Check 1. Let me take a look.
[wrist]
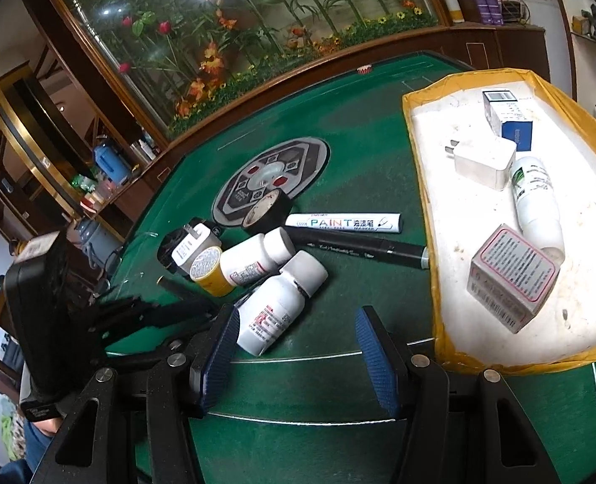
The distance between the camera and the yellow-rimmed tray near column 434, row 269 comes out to 12.1 cm.
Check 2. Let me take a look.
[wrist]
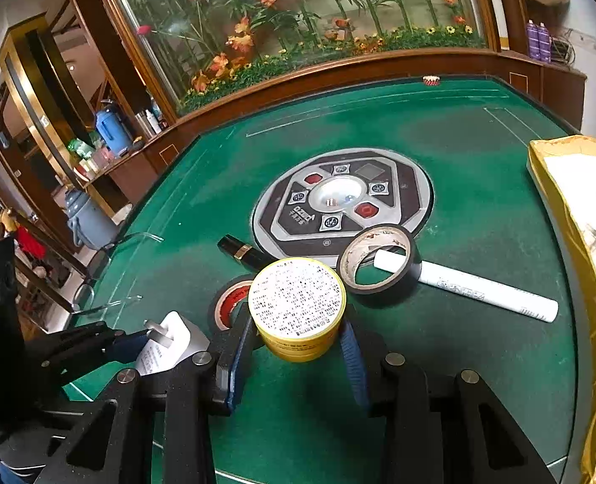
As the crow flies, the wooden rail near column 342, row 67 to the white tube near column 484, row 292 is 114.5 cm.
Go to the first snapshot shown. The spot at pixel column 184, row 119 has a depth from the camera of 135.7 cm.
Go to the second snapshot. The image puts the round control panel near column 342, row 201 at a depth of 24.9 cm.
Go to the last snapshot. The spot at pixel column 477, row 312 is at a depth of 13.3 cm.
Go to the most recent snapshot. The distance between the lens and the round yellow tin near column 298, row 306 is 9.3 cm.
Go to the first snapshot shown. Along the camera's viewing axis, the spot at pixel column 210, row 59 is 111.0 cm out.
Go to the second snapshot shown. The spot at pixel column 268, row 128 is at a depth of 47.9 cm.
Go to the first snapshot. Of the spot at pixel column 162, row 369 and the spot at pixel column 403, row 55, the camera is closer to the spot at pixel column 162, row 369.
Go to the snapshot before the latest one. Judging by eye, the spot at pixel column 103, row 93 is 113.3 cm from the camera.
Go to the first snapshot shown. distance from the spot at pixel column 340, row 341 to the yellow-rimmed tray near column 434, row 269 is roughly 7.9 cm
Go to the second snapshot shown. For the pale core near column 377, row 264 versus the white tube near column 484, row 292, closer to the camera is the white tube.
